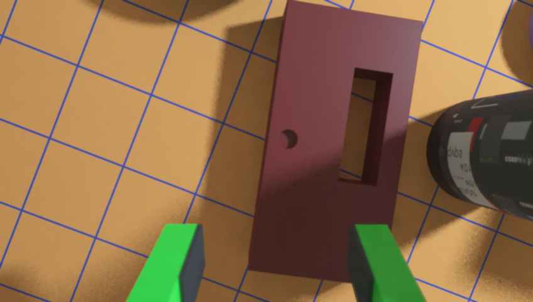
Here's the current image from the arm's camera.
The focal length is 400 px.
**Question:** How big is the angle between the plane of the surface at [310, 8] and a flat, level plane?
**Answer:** approximately 0°

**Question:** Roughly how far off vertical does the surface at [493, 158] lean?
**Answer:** approximately 0°

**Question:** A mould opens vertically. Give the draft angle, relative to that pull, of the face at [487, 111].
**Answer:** approximately 0°

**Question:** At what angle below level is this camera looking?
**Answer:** approximately 87°

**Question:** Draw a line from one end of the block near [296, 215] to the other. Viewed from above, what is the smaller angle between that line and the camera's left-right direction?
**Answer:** approximately 82°

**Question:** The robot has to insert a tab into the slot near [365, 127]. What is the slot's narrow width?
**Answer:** approximately 1.9 cm

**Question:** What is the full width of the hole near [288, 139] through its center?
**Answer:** approximately 0.9 cm

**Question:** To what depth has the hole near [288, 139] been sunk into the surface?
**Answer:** approximately 0.4 cm

